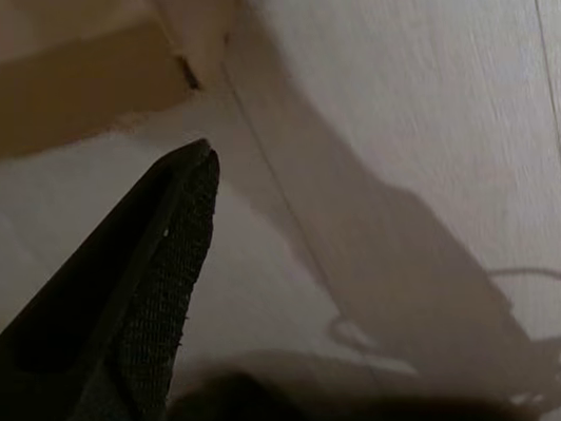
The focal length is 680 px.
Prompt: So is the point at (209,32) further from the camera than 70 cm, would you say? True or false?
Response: false

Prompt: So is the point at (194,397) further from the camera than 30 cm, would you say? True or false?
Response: true

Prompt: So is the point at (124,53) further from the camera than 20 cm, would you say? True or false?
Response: true

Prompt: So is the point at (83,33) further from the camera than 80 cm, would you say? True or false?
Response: false

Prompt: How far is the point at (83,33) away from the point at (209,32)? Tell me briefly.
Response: Taking depth into account, the point at (83,33) and the point at (209,32) are 11.9 cm apart.

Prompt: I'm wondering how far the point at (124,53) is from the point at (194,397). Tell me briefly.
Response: The real-world distance between the point at (194,397) and the point at (124,53) is approximately 31.6 cm.

